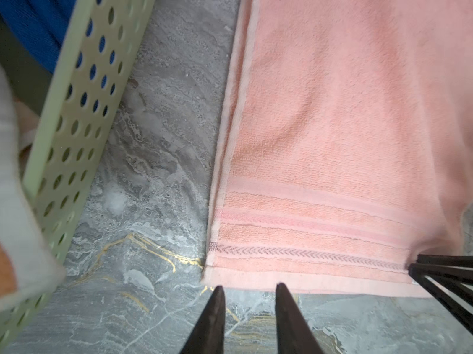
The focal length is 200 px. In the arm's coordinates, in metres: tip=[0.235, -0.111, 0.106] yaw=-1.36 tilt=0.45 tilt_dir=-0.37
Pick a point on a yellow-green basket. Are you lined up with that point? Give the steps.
Yellow-green basket: pixel (99, 52)
Spot straight below the gripper: (221, 229)
Gap right in the image: about -0.071 m
Gap up in the image: about 0.114 m
Image right, in the arm's axes = (cos(yaw), sin(yaw)) = (cos(-1.36), sin(-1.36)) = (0.209, -0.978)
Image up, in the arm's axes = (-sin(yaw), cos(yaw)) = (0.978, 0.209)
Move = gap right * image right + gap up * image up = -0.071 * (0.209, -0.978) + 0.114 * (0.978, 0.209) = (0.097, 0.093) m
New position = tip + move = (0.235, -0.111) + (0.097, 0.093) = (0.332, -0.018) m
Length of the move = sqrt(0.097^2 + 0.093^2) = 0.134 m
Lined up (within 0.02 m)? 0.134 >= 0.02, so no
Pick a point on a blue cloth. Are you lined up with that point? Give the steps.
Blue cloth: pixel (35, 20)
Spot straight below the gripper: (221, 229)
Gap right in the image: about -0.106 m
Gap up in the image: about 0.134 m
Image right, in the arm's axes = (cos(yaw), sin(yaw)) = (cos(-1.36), sin(-1.36)) = (0.209, -0.978)
Image up, in the arm's axes = (-sin(yaw), cos(yaw)) = (0.978, 0.209)
Move = gap right * image right + gap up * image up = -0.106 * (0.209, -0.978) + 0.134 * (0.978, 0.209) = (0.109, 0.132) m
New position = tip + move = (0.235, -0.111) + (0.109, 0.132) = (0.344, 0.021) m
Length of the move = sqrt(0.109^2 + 0.132^2) = 0.171 m
Lined up (within 0.02 m)? 0.171 >= 0.02, so no
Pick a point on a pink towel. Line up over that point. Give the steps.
Pink towel: pixel (363, 86)
Spot straight below the gripper: (221, 229)
Gap right in the image: about 0.152 m
Gap up in the image: about 0.135 m
Image right, in the arm's axes = (cos(yaw), sin(yaw)) = (cos(-1.36), sin(-1.36)) = (0.209, -0.978)
Image up, in the arm's axes = (-sin(yaw), cos(yaw)) = (0.978, 0.209)
Move = gap right * image right + gap up * image up = 0.152 * (0.209, -0.978) + 0.135 * (0.978, 0.209) = (0.164, -0.120) m
New position = tip + move = (0.235, -0.111) + (0.164, -0.120) = (0.399, -0.231) m
Length of the move = sqrt(0.164^2 + (-0.120)^2) = 0.203 m
Lined up before moving (within 0.02 m)? 0.203 >= 0.02, so no
